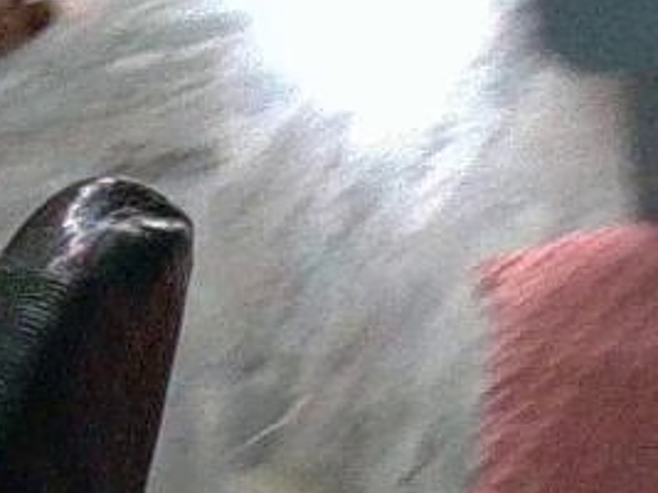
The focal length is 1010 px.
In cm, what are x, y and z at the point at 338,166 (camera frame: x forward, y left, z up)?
(136.2, -1.6, 10.8)

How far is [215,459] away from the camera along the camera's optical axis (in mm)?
1069

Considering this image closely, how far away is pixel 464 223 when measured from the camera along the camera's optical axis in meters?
1.223

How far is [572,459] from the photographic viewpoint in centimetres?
55.0

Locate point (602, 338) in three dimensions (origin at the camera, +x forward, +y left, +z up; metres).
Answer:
(0.590, -0.163, -0.055)

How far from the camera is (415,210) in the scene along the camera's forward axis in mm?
1260

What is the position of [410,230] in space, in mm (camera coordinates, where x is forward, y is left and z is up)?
(1239, -102, 20)

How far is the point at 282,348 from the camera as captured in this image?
115.2 cm

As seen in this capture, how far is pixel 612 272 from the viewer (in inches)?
24.66

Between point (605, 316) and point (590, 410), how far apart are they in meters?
0.066

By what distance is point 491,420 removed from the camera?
0.592m

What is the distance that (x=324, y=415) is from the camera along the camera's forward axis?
1072 mm

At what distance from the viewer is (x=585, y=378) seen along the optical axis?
1.889 ft
